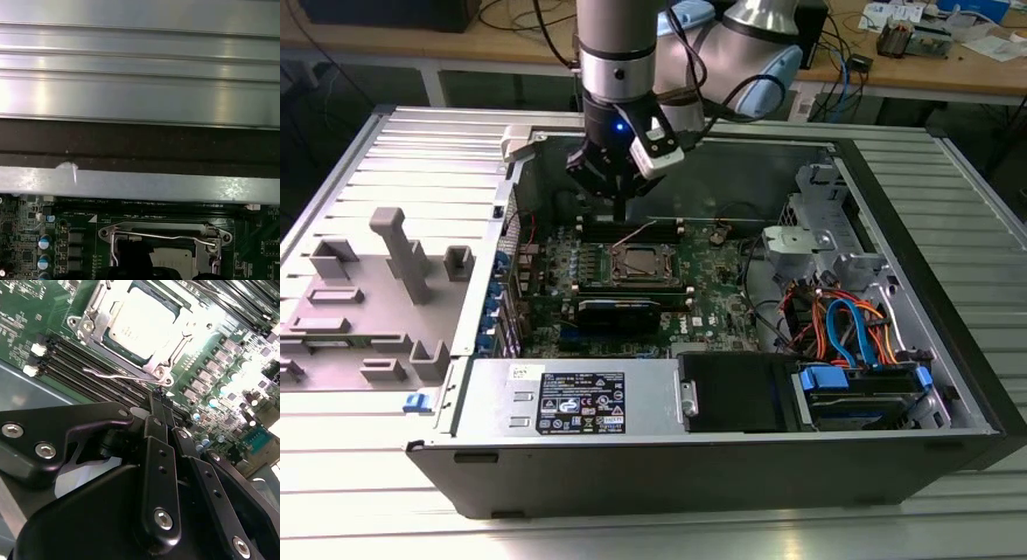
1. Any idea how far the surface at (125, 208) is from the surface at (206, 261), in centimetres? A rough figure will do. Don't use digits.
Seven centimetres.
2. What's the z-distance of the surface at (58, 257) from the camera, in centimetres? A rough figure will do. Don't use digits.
Twenty-one centimetres.
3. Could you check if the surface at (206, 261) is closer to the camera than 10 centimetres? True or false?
False.
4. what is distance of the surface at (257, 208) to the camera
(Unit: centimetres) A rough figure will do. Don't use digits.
Twenty-one centimetres.
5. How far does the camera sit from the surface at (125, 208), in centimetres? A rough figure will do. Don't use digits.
Twenty-two centimetres.
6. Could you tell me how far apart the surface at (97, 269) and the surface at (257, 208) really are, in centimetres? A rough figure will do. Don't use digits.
Thirteen centimetres.
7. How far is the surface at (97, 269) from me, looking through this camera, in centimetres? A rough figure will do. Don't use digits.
Twenty-two centimetres.
